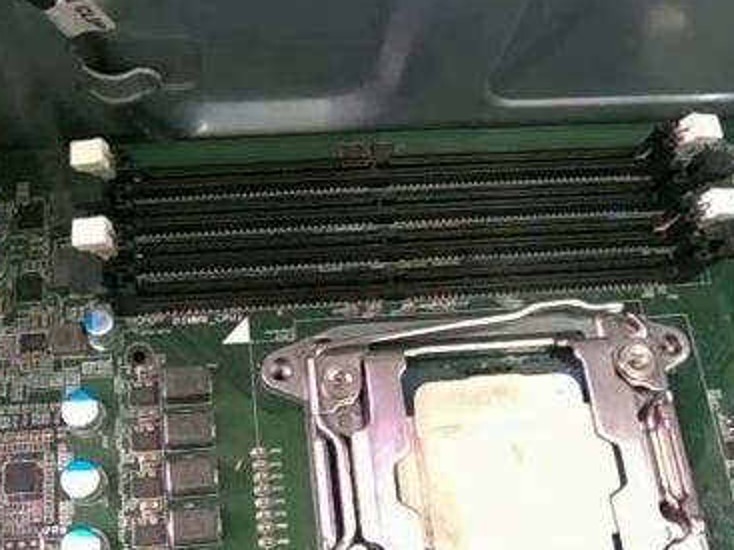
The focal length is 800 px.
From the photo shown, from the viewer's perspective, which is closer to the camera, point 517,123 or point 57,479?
point 57,479

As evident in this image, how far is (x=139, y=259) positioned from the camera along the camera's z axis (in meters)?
0.180

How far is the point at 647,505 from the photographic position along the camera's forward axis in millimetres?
178

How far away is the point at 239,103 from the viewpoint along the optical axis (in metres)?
0.199

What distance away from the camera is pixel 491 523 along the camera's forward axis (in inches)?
6.64

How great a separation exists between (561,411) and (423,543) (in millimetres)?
43

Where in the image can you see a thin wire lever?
(465,327)

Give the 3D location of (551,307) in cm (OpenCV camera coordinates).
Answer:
(4.3, 0.8, 19.6)

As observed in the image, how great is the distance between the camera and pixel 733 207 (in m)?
0.197

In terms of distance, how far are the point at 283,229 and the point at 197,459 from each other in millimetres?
61

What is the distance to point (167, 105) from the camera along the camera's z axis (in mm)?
193

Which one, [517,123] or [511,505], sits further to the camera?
[517,123]

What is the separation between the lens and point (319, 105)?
0.670 feet

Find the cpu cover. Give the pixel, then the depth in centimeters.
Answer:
(349, 477), 17.0 centimeters

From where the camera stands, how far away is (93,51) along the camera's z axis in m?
0.169

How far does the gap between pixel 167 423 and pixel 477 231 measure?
0.291ft

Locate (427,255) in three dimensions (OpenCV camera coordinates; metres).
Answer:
(0.014, -0.005, 0.197)

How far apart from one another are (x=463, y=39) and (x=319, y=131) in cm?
4.4

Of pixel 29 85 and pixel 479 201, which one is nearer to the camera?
pixel 29 85
